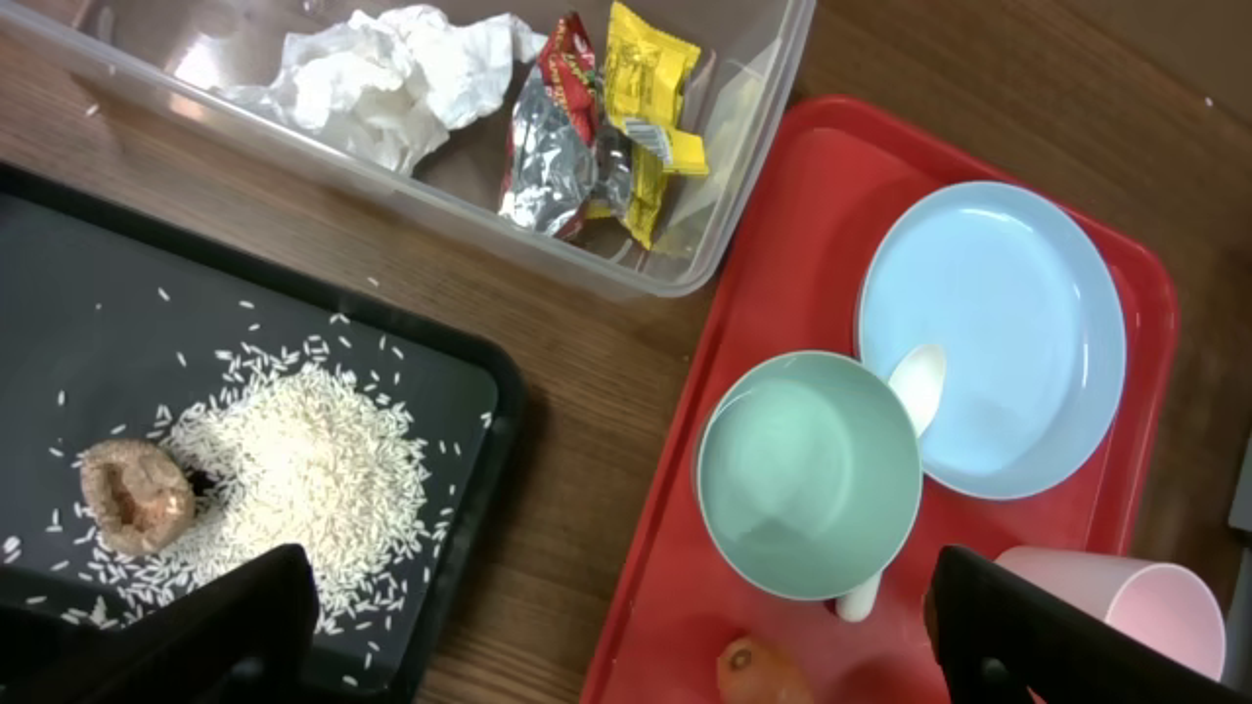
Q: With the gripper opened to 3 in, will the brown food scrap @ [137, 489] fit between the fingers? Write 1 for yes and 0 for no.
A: 1
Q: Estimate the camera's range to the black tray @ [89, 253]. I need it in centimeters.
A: 28.5 cm from the camera.
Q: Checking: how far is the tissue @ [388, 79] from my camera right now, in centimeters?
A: Close to 26.6 cm.
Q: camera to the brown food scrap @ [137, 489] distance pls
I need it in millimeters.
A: Approximately 263 mm.
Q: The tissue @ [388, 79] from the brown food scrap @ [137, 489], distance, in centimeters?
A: Around 20.2 cm.
